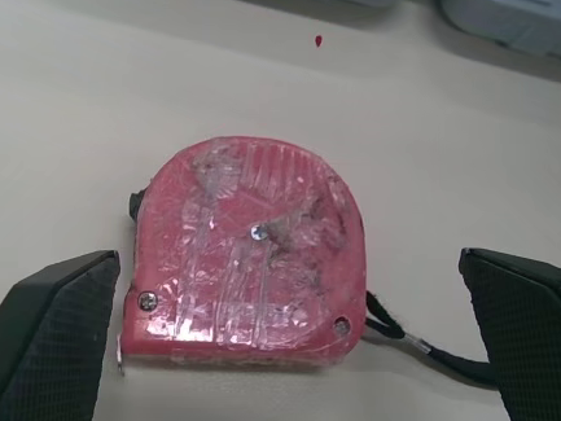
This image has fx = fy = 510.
> width check, the pink tape measure at (249,255) vs 8.6 centimeters: is it wider
Reply YES or NO.
NO.
> What depth would a depth sensor at the camera report for the pink tape measure at (249,255)? Tell me briefly.
11.6 centimeters from the camera.
